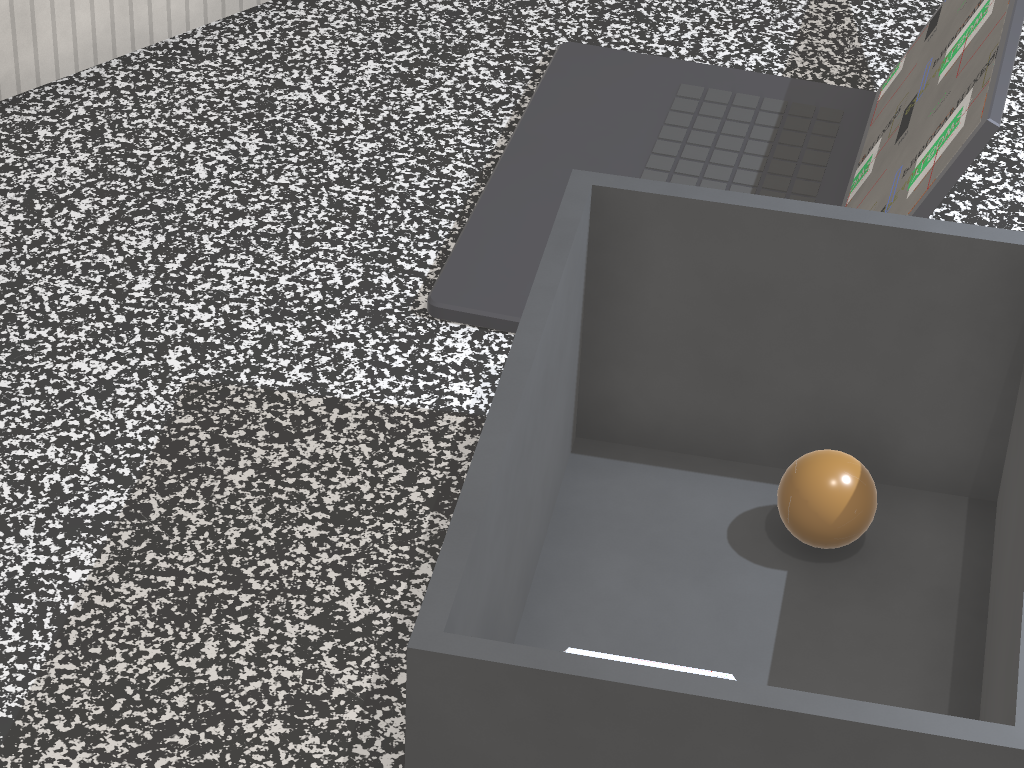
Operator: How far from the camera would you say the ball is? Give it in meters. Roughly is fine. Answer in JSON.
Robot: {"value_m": 1.4}
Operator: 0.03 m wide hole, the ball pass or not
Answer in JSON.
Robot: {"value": false}
